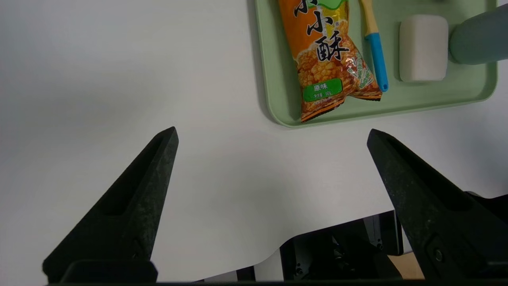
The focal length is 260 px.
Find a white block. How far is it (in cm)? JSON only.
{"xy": [424, 28], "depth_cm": 33.1}
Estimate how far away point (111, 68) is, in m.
0.264
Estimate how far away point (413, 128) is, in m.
0.372
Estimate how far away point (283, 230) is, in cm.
32.8
